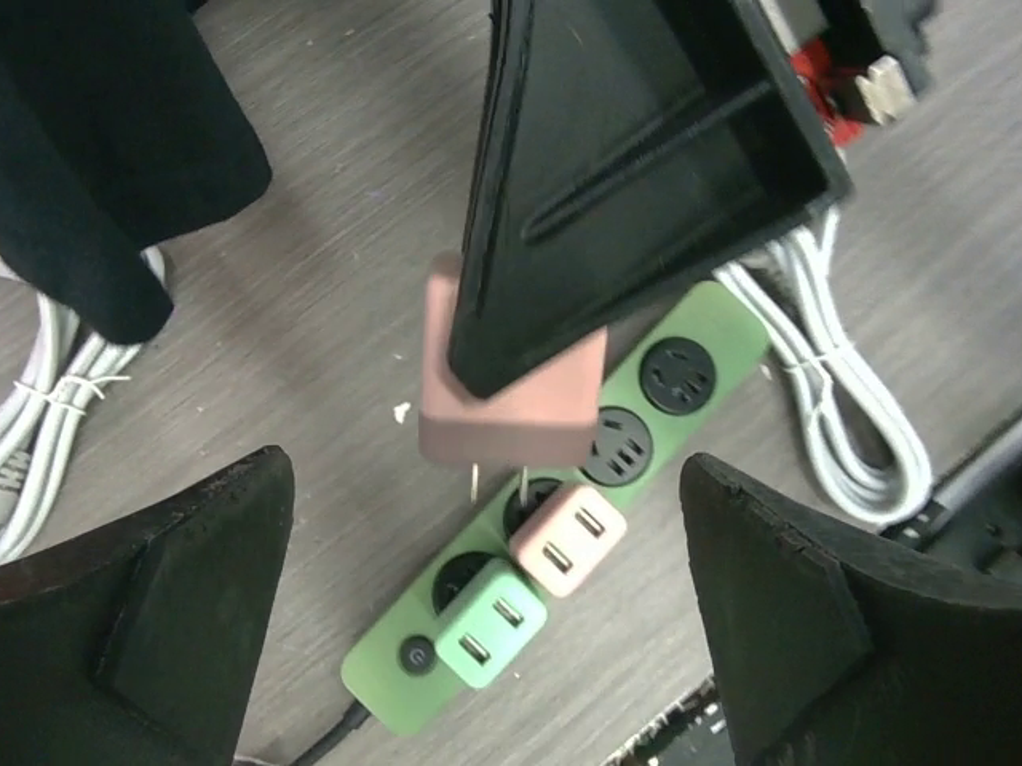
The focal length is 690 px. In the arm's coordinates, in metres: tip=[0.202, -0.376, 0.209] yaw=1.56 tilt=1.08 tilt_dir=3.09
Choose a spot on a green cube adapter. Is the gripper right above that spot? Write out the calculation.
Green cube adapter: at (494, 618)
Going straight down, the gripper lands at: (482, 473)
Gap right in the image ≈ 0.010 m
Gap up in the image ≈ -0.045 m
Image right, in the arm's axes = (cos(yaw), sin(yaw)) = (cos(1.56), sin(1.56)) = (0.011, 1.000)
Image up, in the arm's axes = (-sin(yaw), cos(yaw)) = (-1.000, 0.011)
Move = gap right × image right + gap up × image up = 0.010 × (0.011, 1.000) + (-0.045) × (-1.000, 0.011) = (0.045, 0.010) m
New position = tip + move = (0.202, -0.376) + (0.045, 0.010) = (0.247, -0.366) m
Distance to move = √(0.045² + 0.010²) = 0.046 m
Lined up (within 0.02 m)? 0.046 ≥ 0.02, so no
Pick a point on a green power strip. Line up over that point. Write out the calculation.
Green power strip: at (404, 690)
Going straight down, the gripper lands at: (482, 473)
Gap right in the image ≈ -0.023 m
Gap up in the image ≈ -0.080 m
Image right, in the arm's axes = (cos(yaw), sin(yaw)) = (cos(1.56), sin(1.56)) = (0.011, 1.000)
Image up, in the arm's axes = (-sin(yaw), cos(yaw)) = (-1.000, 0.011)
Move = gap right × image right + gap up × image up = -0.023 × (0.011, 1.000) + (-0.080) × (-1.000, 0.011) = (0.080, -0.024) m
New position = tip + move = (0.202, -0.376) + (0.080, -0.024) = (0.282, -0.400) m
Distance to move = √(0.080² + (-0.024)²) = 0.084 m
Lined up already (within 0.02 m)? 0.084 ≥ 0.02, so no
